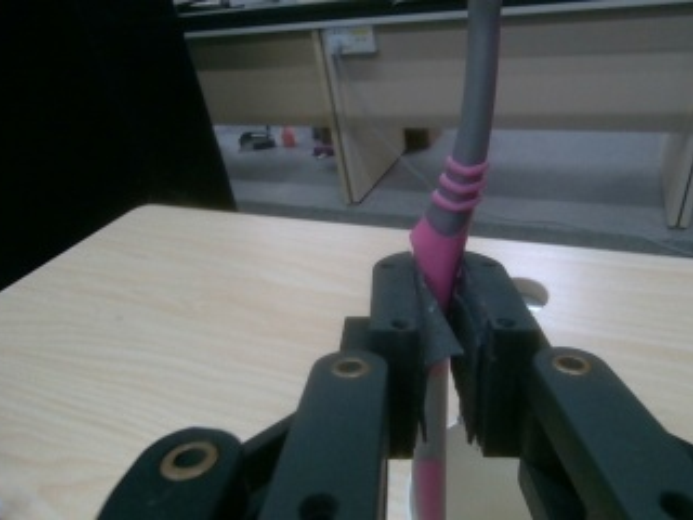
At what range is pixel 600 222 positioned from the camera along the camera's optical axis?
1601 millimetres

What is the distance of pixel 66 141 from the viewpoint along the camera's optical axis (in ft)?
4.453

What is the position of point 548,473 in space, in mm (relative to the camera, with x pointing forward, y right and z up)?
(67, 30, -32)

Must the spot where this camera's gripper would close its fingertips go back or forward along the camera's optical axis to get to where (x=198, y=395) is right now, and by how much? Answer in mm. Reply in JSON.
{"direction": "forward", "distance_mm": 263}

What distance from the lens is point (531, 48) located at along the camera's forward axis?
1.367 metres

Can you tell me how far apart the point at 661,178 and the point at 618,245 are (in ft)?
1.747

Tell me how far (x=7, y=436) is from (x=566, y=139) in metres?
2.345

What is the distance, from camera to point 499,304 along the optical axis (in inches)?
3.19

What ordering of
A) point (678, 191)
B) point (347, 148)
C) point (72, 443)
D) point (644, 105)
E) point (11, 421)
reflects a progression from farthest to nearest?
point (347, 148), point (678, 191), point (644, 105), point (11, 421), point (72, 443)

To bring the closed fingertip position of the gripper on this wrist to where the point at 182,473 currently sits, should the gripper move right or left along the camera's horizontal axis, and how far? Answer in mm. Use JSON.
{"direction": "left", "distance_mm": 38}

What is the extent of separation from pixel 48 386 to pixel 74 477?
11.1cm

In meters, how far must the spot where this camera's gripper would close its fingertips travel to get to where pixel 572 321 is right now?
0.301

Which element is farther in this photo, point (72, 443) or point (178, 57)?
point (178, 57)

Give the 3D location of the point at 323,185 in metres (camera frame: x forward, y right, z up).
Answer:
(2.143, -0.097, 0.336)

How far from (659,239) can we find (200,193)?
153.3 cm

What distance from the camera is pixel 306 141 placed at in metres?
2.612

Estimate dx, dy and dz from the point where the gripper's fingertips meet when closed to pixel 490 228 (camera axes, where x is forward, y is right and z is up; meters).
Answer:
(1.555, 0.504, 0.120)

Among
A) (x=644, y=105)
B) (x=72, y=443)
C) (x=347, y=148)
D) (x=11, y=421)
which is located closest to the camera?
(x=72, y=443)

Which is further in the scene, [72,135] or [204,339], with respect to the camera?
[72,135]

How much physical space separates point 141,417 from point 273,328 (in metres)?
0.120

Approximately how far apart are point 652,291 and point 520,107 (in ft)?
4.163

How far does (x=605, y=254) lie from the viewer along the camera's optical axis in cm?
42.0

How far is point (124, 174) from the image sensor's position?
1518 mm

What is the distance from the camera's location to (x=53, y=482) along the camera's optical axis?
1.096 feet

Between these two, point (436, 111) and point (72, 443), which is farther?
point (436, 111)

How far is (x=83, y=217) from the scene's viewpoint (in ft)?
4.712

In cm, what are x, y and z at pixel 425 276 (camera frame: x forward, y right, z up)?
(9.4, 1.6, -0.3)
